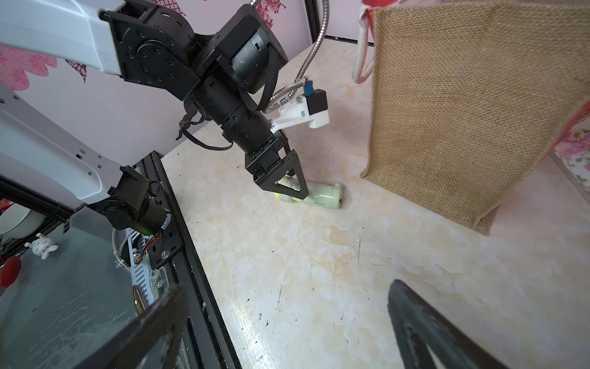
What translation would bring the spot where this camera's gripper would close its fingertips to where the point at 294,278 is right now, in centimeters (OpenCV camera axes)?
(1.2, 9.8, 23.2)

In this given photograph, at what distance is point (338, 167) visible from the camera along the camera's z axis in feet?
1.388

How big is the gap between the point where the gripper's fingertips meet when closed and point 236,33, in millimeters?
240

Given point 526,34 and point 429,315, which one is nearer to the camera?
point 429,315

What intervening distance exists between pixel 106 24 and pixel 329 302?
396mm

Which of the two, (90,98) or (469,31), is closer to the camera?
(469,31)

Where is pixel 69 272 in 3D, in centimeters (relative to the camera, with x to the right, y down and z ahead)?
(-51.1, 21.0, 48.6)

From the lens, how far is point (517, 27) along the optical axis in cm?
15.6

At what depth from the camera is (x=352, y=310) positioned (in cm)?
28.1

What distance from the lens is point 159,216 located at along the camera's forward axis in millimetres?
446

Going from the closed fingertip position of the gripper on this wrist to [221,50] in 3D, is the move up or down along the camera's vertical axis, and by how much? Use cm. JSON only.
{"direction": "up", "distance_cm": 18.2}

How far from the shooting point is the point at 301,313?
0.975 feet

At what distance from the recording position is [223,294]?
1.145ft

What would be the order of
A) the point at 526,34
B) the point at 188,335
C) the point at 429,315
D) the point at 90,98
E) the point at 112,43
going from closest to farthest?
the point at 429,315 < the point at 526,34 < the point at 112,43 < the point at 188,335 < the point at 90,98

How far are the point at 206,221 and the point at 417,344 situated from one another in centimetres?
43.6

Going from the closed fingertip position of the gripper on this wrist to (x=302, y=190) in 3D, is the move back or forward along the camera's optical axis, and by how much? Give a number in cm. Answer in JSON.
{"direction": "forward", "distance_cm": 22.6}

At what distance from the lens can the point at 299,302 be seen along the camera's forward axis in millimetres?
306

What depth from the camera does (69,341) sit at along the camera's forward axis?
0.383 metres

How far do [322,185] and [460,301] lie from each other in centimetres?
22.9

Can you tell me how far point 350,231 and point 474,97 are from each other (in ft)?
0.733

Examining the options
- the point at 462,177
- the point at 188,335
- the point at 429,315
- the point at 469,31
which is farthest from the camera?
the point at 188,335

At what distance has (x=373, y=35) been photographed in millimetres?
232

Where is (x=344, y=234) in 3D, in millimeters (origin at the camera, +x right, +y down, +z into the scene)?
(95, 88, 342)

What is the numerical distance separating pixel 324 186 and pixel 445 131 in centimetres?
18.5

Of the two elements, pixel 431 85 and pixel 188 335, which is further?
pixel 188 335

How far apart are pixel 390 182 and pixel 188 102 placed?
33.1 cm

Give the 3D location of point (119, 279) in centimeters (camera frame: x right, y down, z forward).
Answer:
(-34.8, 19.9, 42.9)
